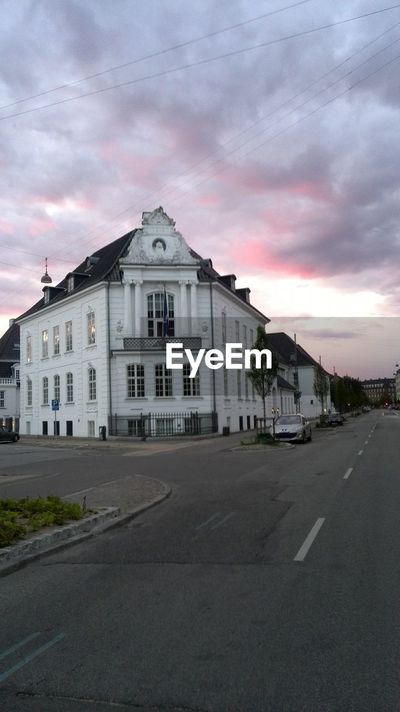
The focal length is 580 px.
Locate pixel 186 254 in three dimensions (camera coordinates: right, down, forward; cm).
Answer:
(-90, -686, 3903)

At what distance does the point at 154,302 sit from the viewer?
39.0 metres

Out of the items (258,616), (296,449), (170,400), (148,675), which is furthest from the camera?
(170,400)

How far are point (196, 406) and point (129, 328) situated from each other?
22.2 feet

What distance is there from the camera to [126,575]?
6.58m

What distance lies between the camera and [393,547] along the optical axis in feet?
24.6

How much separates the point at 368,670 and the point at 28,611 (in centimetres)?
319

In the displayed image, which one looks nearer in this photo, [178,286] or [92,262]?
[178,286]

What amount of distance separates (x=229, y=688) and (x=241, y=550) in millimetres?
3690

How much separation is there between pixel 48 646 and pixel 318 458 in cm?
1675

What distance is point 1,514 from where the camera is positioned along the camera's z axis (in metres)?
8.54

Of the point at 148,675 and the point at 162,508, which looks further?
the point at 162,508

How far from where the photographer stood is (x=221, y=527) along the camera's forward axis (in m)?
9.01

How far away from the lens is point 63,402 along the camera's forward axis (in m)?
44.4

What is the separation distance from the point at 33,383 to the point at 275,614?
156ft

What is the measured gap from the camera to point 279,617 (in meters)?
5.07

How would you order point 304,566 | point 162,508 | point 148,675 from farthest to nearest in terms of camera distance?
point 162,508 → point 304,566 → point 148,675

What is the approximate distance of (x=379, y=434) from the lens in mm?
36469

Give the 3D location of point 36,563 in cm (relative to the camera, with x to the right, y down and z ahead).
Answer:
(-206, 261, 729)

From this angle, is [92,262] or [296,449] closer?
[296,449]

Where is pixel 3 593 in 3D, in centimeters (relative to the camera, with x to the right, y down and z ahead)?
(-208, 251, 611)

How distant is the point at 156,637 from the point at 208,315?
35.7 meters

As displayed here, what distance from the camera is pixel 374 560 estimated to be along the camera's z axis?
6848 millimetres
